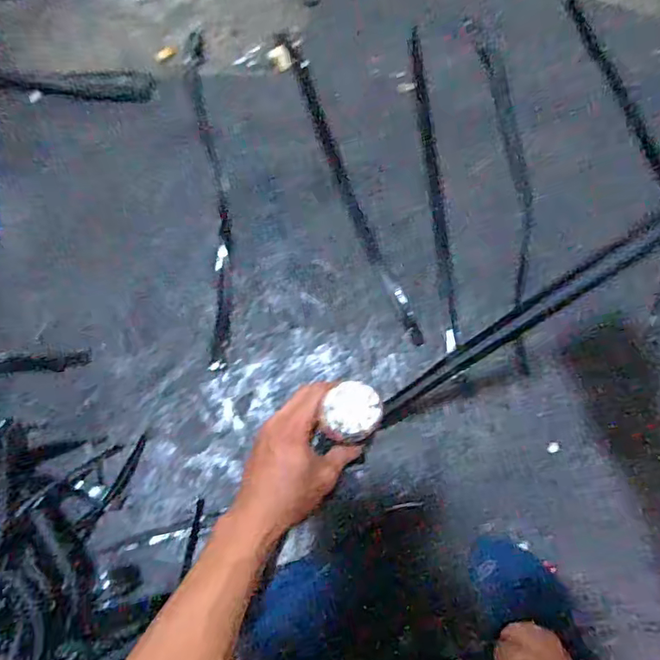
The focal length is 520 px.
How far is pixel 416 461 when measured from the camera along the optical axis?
585 mm

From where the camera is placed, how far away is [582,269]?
58.2 centimetres

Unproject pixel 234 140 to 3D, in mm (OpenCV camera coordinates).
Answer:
(-117, -233, 636)

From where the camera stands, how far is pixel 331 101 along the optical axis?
0.656 metres

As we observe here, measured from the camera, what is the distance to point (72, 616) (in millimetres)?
470

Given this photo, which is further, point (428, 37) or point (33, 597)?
point (428, 37)

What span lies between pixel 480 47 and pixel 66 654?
2.670 feet

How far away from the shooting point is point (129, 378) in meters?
0.577

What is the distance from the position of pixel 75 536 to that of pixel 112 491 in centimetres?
5.3

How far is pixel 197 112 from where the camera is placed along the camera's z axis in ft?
2.093

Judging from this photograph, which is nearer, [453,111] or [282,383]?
[282,383]

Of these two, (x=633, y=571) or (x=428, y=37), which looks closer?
(x=633, y=571)

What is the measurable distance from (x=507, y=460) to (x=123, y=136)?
0.597 m

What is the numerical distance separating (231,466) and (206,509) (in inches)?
1.93

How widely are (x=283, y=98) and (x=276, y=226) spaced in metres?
0.166

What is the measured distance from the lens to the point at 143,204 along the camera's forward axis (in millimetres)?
635

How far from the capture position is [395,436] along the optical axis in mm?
588

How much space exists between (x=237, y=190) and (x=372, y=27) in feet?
0.985

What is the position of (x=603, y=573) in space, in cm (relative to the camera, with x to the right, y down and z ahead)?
(29.0, 25.8, 54.7)

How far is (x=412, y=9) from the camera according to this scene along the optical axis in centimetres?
70.4

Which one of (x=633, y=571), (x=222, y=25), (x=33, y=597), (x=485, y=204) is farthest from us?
(x=222, y=25)

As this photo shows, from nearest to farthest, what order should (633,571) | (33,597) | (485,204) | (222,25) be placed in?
(33,597) → (633,571) → (485,204) → (222,25)

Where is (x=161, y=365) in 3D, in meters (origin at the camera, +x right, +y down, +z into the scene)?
(-0.192, 0.041, 0.588)
